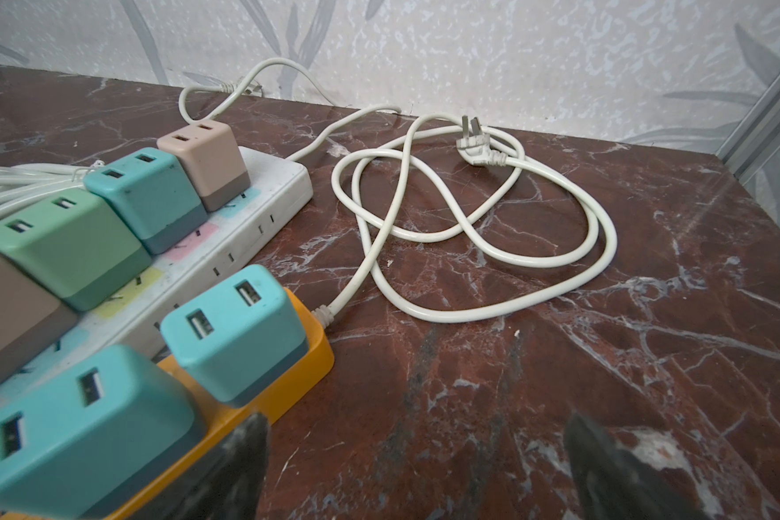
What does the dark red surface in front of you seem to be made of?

Marble or marble-look stone

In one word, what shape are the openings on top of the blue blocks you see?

Rectangular

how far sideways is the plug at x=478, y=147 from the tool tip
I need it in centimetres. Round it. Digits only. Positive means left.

-7

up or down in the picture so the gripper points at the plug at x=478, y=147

up

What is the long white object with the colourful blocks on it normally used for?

It is used to supply electricity to several devices from one wall outlet.

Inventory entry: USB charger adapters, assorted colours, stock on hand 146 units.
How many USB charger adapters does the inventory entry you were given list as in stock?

The entry lists 146 units in stock.

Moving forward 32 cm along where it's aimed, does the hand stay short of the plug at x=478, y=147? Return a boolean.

False

